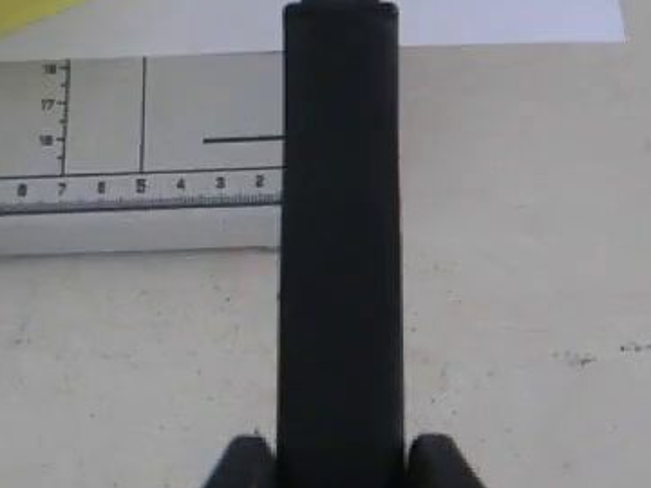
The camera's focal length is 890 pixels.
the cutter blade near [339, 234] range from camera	11 centimeters
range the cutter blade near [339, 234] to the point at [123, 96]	14 centimeters
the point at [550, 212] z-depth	26 centimeters
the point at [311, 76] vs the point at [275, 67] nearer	the point at [311, 76]
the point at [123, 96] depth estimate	23 centimeters
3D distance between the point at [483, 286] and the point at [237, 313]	7 centimeters
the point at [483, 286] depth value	25 centimeters
